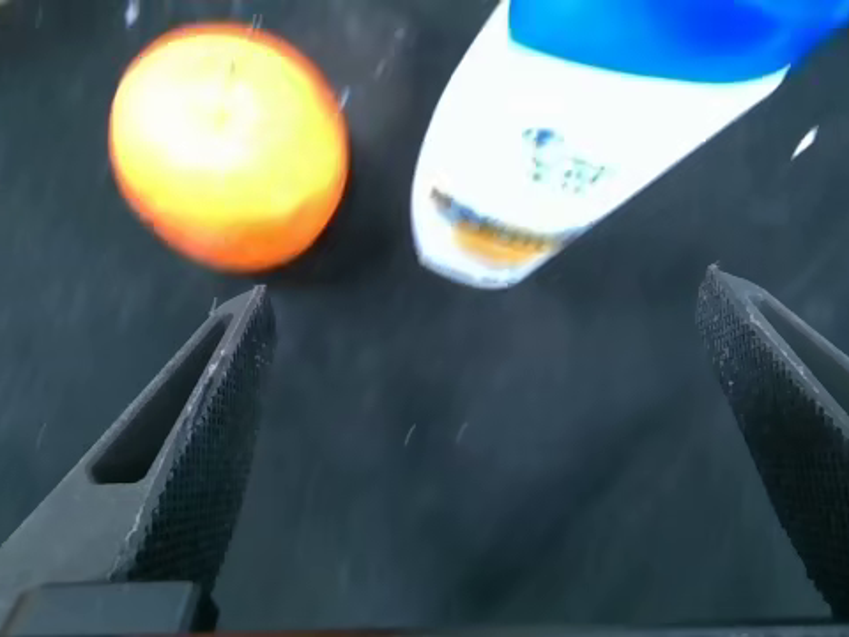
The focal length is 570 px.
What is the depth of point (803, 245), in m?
0.279
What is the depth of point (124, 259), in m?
0.214
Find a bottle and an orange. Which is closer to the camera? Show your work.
Bottle: at (598, 85), depth ≈ 10.9 cm
Orange: at (229, 138), depth ≈ 16.1 cm
Compare the depths: 10.9 < 16.1
Closer: bottle
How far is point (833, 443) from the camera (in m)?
0.080
